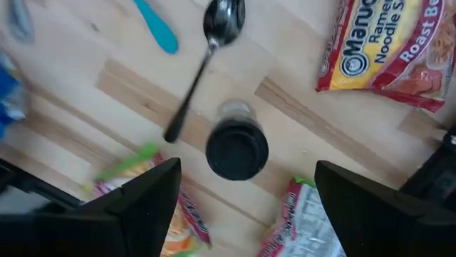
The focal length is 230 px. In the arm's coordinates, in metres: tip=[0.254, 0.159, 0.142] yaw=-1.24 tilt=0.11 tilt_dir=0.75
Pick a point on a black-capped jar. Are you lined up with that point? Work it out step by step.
Black-capped jar: at (236, 145)
Going straight down, the gripper lands at: (247, 138)
Error right in the image: about -0.007 m
Error up in the image: about -0.005 m
Image right, in the arm's axes = (cos(yaw), sin(yaw)) = (cos(-1.24), sin(-1.24)) = (0.325, -0.946)
Image up, in the arm's axes = (-sin(yaw), cos(yaw)) = (0.946, 0.325)
Move = error right * image right + error up * image up = -0.007 * (0.325, -0.946) + (-0.005) * (0.946, 0.325) = (-0.007, 0.005) m
Target = tip + move = (0.254, 0.159) + (-0.007, 0.005) = (0.247, 0.164) m
Length of the move = sqrt((-0.007)^2 + 0.005^2) = 0.009 m
Lined up (within 0.02 m)? 0.009 < 0.02, so yes
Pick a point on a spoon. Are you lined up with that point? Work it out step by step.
Spoon: at (207, 61)
Going straight down, the gripper lands at: (247, 138)
Error right in the image: about -0.040 m
Error up in the image: about 0.054 m
Image right, in the arm's axes = (cos(yaw), sin(yaw)) = (cos(-1.24), sin(-1.24)) = (0.325, -0.946)
Image up, in the arm's axes = (-sin(yaw), cos(yaw)) = (0.946, 0.325)
Move = error right * image right + error up * image up = -0.040 * (0.325, -0.946) + 0.054 * (0.946, 0.325) = (0.038, 0.055) m
Target = tip + move = (0.254, 0.159) + (0.038, 0.055) = (0.292, 0.214) m
Length of the move = sqrt(0.038^2 + 0.055^2) = 0.067 m
Lined up (within 0.02 m)? 0.067 >= 0.02, so no
